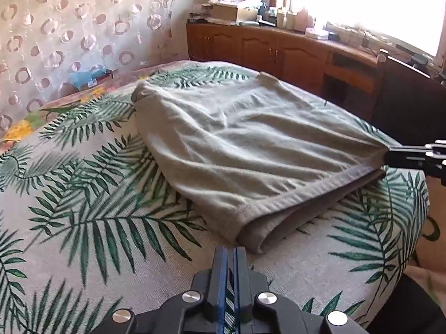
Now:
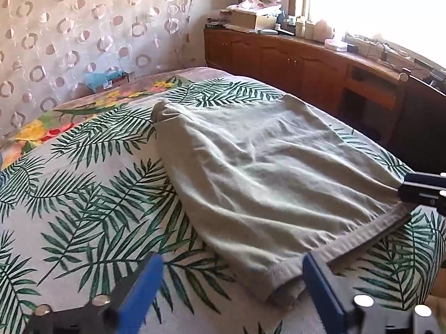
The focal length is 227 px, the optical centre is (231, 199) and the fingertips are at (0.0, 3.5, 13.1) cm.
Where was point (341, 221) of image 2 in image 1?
[311, 172]
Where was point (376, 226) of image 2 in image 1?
[348, 175]
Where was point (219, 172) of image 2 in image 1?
[191, 134]
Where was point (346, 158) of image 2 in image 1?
[317, 121]
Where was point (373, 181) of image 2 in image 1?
[345, 138]
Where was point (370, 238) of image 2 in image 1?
[342, 186]
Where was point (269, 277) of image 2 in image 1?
[238, 215]
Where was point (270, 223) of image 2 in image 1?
[239, 172]
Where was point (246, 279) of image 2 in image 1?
[215, 221]
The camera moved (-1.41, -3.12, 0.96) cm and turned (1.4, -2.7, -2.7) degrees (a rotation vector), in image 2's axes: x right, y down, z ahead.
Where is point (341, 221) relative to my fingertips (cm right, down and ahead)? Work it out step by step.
Match in image 1: (311, 172)
Lens distortion: too large to triangulate
Depth by eye ≈ 16.0 cm
Right of the camera ≈ 8.5 cm
Down from the camera ≈ 1.7 cm
From the fingertips = (right, down, depth) - fingertips = (8.5, 1.7, 16.0) - (0.0, 3.5, 13.1) = (8.5, -1.8, 2.9) cm
Is that point where the fingertips would close? no
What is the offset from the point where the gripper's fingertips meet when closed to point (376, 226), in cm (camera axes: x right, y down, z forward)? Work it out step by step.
Match in image 1: (348, 175)
Lens distortion: too large to triangulate
Depth by eye ≈ 15.6 cm
Right of the camera ≈ 11.7 cm
Down from the camera ≈ 2.2 cm
From the fingertips = (right, down, depth) - fingertips = (11.7, 2.2, 15.6) - (0.0, 3.5, 13.1) = (11.7, -1.3, 2.5) cm
Is that point where the fingertips would close? no
